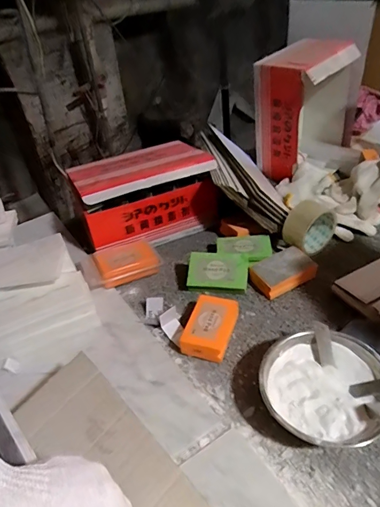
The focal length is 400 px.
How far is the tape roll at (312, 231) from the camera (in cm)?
67.1
